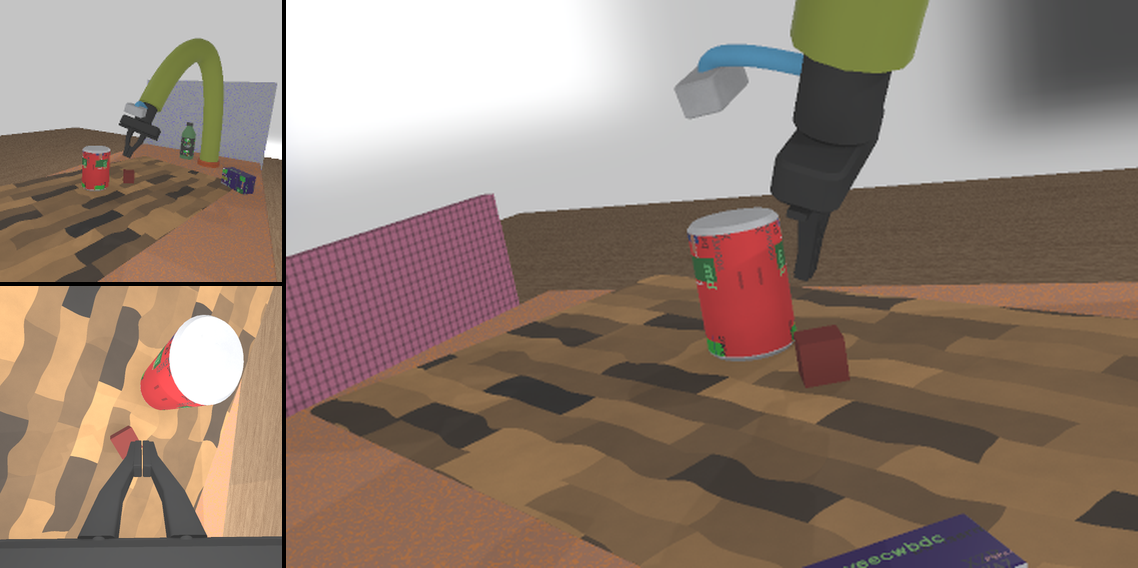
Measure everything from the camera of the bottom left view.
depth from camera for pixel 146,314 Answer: 19.9 cm
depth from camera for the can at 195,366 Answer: 10.4 cm
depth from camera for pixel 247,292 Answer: 23.8 cm
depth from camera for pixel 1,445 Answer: 17.0 cm
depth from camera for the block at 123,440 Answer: 17.4 cm
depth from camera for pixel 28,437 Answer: 17.6 cm
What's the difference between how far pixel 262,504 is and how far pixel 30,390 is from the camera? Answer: 115.9 cm
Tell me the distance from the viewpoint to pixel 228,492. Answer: 121.0 cm
